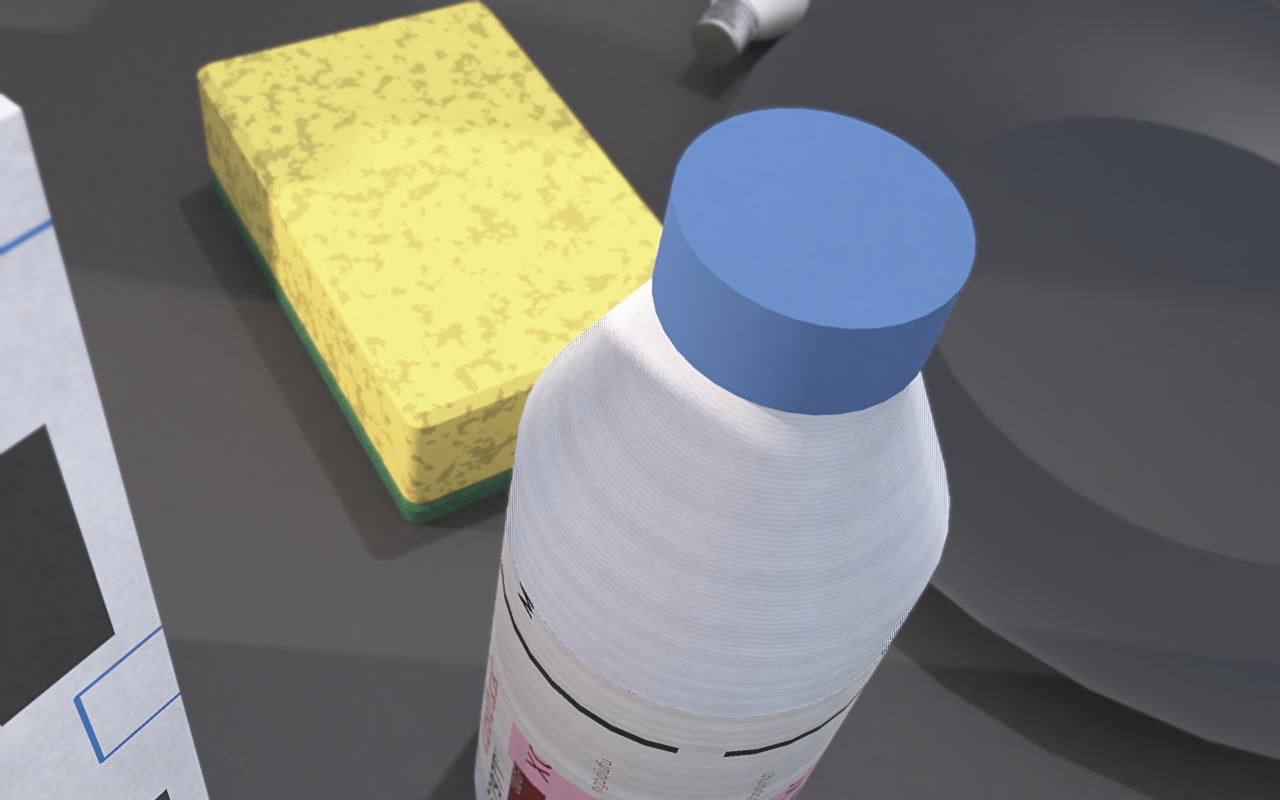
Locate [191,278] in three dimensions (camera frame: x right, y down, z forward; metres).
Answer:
(-0.098, -0.027, 0.294)

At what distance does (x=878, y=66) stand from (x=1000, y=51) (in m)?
0.041

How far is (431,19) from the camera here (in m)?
0.306

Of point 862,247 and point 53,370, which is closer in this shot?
point 53,370

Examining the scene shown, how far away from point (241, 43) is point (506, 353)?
0.482 feet

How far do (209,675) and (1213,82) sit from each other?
12.18 inches

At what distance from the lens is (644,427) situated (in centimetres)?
14.1

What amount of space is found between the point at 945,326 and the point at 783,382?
194 mm

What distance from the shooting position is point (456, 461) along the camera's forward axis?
253 millimetres

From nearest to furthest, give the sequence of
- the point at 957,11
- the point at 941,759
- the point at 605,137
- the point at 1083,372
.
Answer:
the point at 941,759 → the point at 1083,372 → the point at 605,137 → the point at 957,11

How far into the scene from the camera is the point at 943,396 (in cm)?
29.6

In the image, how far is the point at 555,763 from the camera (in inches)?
7.22

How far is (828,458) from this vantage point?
137 mm

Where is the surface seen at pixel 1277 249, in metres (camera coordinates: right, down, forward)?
(0.165, -0.039, 0.348)

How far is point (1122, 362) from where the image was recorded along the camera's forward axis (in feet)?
1.031

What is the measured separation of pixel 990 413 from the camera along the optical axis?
0.979ft
